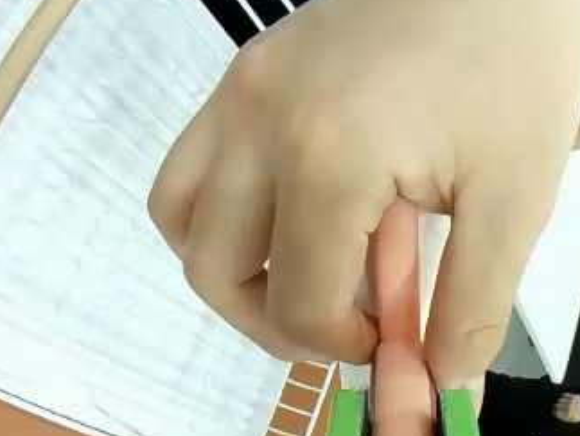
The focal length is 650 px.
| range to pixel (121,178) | 46.9cm |
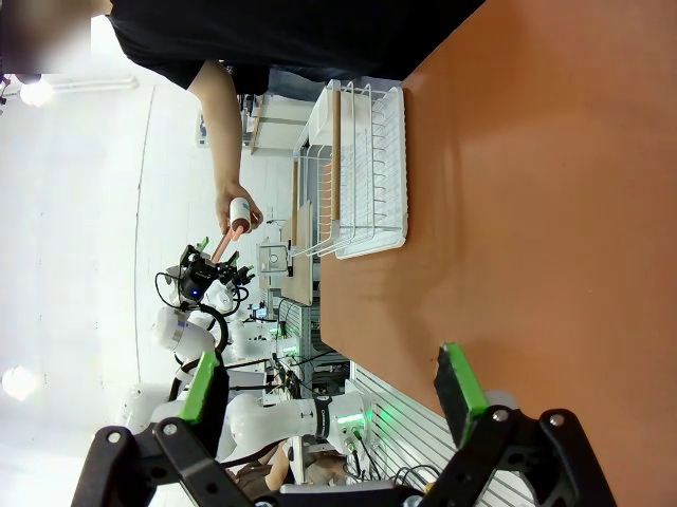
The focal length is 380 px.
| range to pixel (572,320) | 33.8cm |
